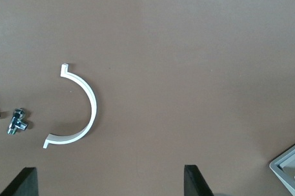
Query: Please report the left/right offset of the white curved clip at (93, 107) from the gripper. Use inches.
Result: Left 2.5 in.
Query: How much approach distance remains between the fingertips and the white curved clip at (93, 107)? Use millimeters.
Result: 377 mm.
